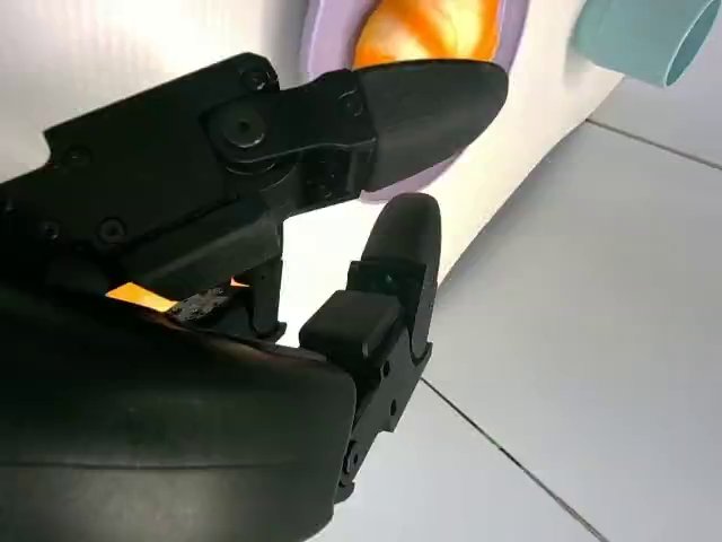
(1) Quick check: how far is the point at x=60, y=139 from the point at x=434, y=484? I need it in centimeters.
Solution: 54.1 centimeters
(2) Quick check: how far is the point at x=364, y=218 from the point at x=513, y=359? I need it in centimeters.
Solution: 31.2 centimeters
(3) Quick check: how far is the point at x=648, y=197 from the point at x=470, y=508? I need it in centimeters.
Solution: 47.3 centimeters
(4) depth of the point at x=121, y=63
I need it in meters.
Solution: The depth is 0.169 meters.
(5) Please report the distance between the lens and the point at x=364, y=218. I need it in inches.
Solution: Looks like 14.3 inches.
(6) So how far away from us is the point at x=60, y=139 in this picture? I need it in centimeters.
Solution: The point at x=60, y=139 sits about 6.4 centimeters away.
